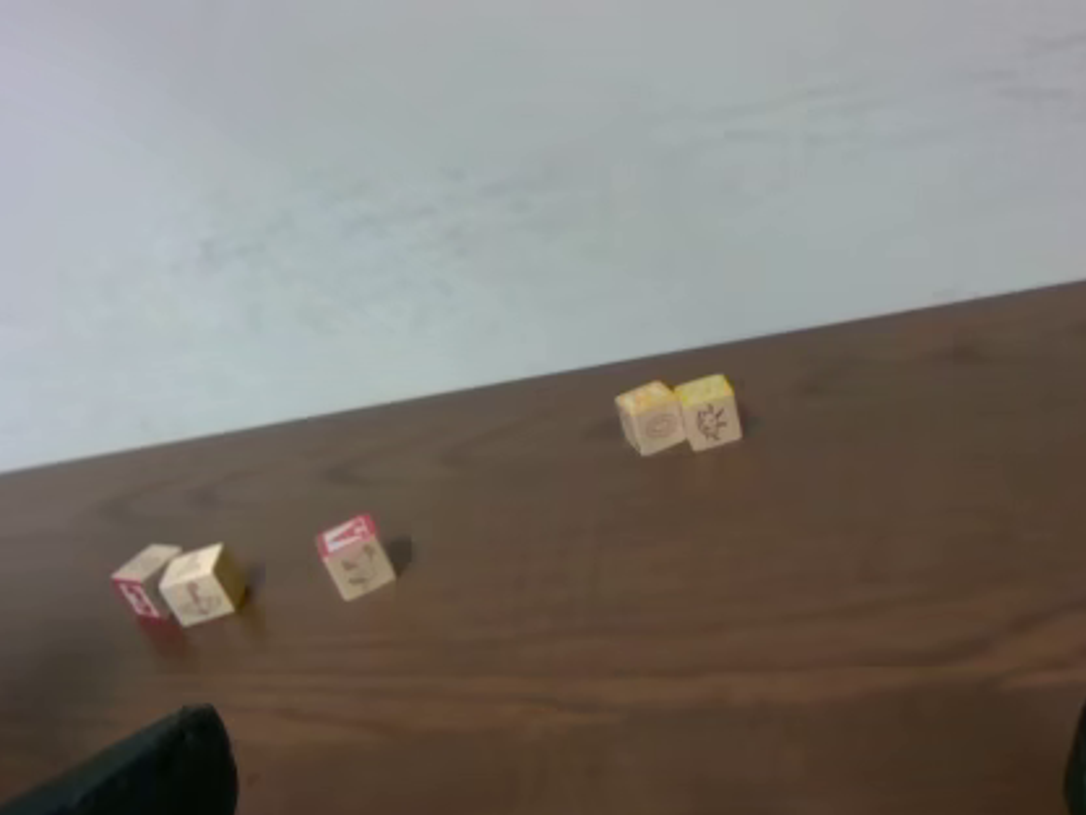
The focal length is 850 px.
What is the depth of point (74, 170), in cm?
60.1
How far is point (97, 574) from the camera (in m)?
0.54
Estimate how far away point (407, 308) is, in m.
0.62
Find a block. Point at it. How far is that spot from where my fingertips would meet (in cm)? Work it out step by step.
Where the fingertips would meet: at (631, 775), depth: about 9.5 cm
Block: at (701, 394), depth: about 47.9 cm
Ahead = object depth - fingertip depth = 47.9 - 9.5 = 38.4 cm
Right of the fingertips: about 3.9 cm
Down from the fingertips: about -7.5 cm
Distance = sqrt(ahead^2 + right^2 + down^2) = sqrt(38.4^2 + 3.9^2 + (-7.5)^2) = 39.3 cm
